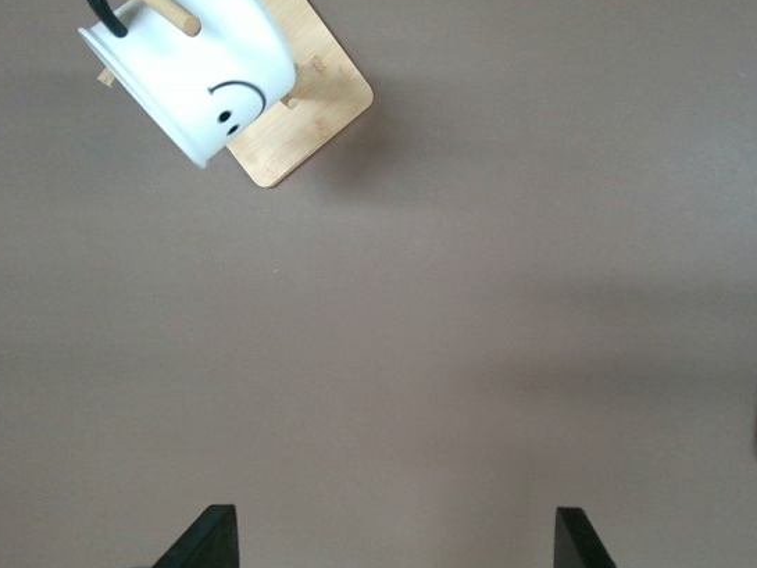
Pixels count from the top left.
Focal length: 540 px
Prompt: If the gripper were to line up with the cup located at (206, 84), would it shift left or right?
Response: left

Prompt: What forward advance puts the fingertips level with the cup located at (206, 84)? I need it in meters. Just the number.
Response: 0.154

